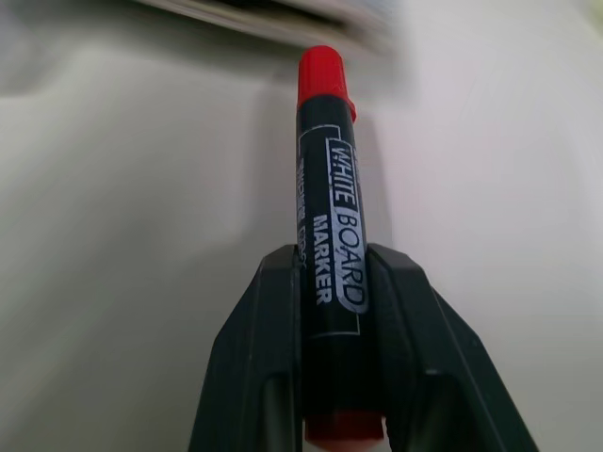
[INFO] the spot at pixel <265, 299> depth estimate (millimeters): 67
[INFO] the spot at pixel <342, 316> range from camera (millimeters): 75
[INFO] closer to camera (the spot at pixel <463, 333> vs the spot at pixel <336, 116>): spot at pixel <463, 333>
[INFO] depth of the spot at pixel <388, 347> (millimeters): 67
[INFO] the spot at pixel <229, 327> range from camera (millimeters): 65
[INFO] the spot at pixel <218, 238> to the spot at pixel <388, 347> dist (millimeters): 75
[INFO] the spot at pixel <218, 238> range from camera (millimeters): 125
